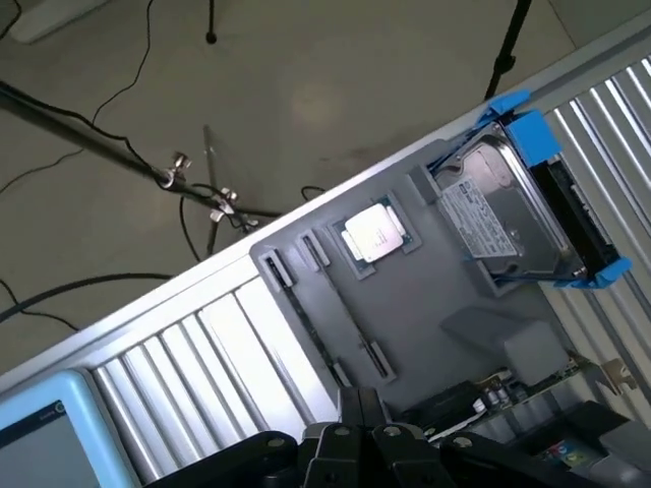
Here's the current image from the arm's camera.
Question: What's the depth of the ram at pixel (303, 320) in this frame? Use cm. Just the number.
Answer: 33.6

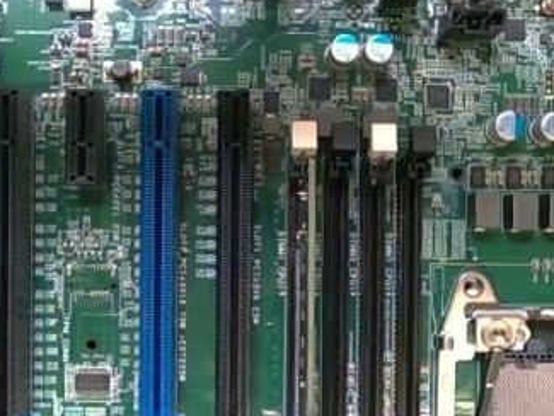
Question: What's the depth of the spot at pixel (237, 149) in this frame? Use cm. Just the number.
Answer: 18.3

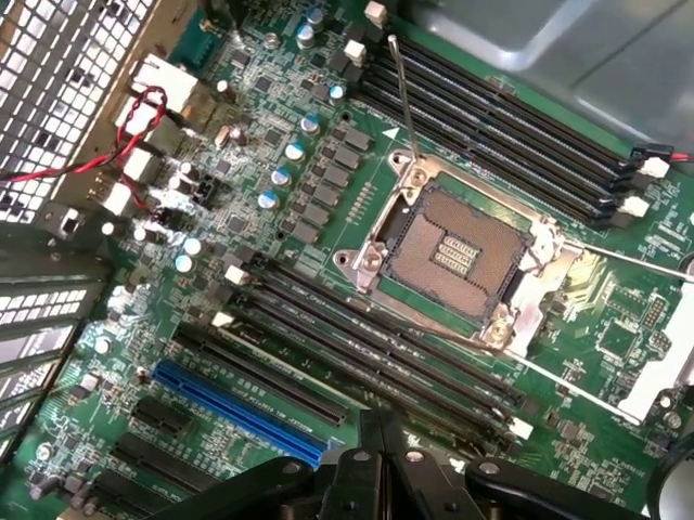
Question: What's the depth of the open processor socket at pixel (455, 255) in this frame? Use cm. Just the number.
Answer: 20.9

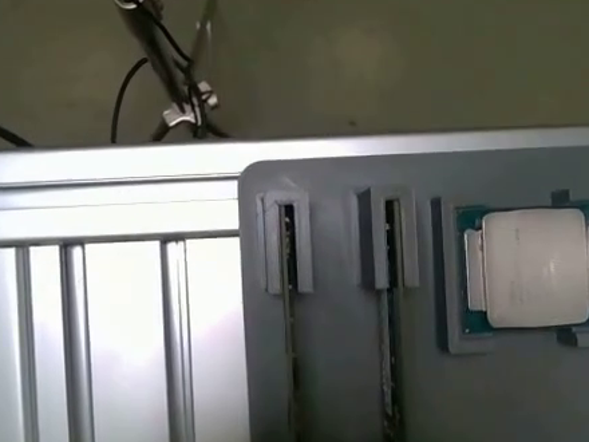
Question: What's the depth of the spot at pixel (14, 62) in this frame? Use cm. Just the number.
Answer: 105.2

